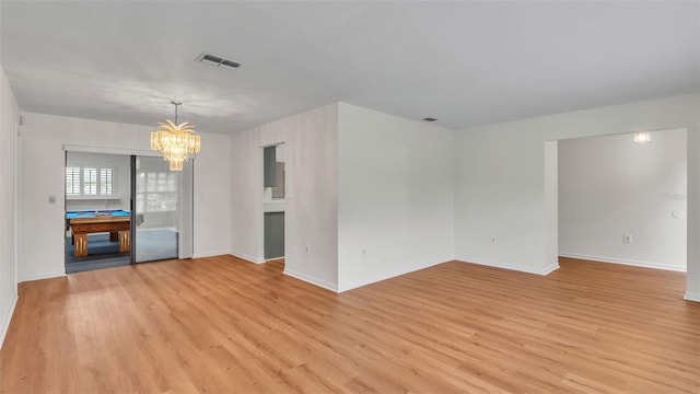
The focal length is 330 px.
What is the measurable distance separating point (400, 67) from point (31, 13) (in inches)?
107

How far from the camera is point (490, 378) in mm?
2332

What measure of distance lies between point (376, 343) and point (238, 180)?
4.71 metres

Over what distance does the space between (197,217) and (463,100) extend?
524 centimetres

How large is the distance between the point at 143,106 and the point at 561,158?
24.0 ft

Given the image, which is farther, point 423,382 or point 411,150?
point 411,150

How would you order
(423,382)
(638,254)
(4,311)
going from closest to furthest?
(423,382) < (4,311) < (638,254)

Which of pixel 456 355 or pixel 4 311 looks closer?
pixel 456 355

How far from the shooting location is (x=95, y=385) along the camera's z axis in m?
2.24

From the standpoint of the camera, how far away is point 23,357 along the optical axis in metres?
2.60

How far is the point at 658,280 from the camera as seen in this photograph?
15.6 ft

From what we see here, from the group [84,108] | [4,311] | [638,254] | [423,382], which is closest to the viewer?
[423,382]

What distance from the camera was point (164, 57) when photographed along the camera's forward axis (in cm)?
283

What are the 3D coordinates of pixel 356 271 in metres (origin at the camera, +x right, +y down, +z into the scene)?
(0.08, 1.03, 4.55)

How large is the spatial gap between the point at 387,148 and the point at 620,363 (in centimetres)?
355

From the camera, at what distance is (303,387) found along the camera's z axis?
2.22 meters

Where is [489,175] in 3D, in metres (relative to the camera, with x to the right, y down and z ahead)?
(2.49, -0.38, 5.89)

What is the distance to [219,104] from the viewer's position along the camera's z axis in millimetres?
4383

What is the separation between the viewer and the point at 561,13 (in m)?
2.15

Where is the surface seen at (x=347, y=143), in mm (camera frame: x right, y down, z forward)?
(-37, -712, 4426)

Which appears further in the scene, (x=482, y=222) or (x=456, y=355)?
(x=482, y=222)

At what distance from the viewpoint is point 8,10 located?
6.79 ft

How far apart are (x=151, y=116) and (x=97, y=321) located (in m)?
3.08
